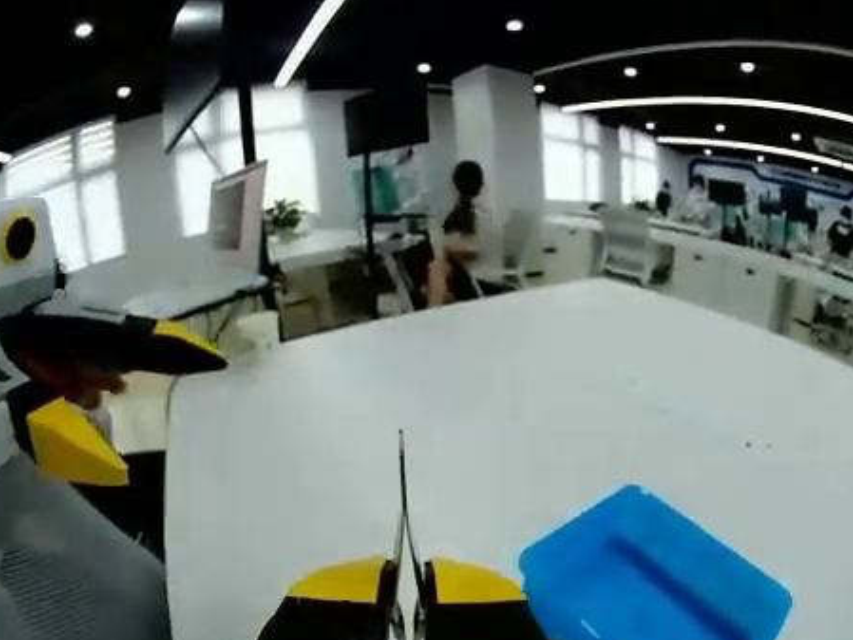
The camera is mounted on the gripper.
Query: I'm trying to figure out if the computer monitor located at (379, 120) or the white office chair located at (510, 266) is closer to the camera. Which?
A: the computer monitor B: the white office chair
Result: A
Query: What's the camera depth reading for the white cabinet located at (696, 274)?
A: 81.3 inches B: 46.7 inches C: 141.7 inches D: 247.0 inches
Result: A
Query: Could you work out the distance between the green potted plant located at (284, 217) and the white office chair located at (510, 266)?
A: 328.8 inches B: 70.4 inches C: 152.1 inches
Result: B
